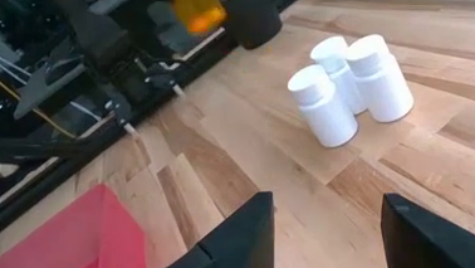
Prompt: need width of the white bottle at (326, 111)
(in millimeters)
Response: 37 mm

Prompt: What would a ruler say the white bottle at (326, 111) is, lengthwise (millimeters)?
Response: 78 mm

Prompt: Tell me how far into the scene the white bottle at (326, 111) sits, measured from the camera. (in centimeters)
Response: 36.5 cm

